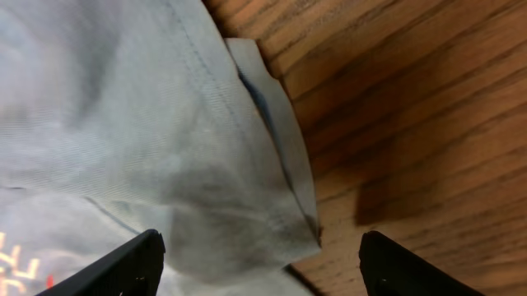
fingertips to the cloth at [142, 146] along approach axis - 3.1 cm
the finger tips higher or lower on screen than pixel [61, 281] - higher
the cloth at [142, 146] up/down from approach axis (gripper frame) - up 2.4 cm
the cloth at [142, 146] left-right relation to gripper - left
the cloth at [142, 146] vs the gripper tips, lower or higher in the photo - higher
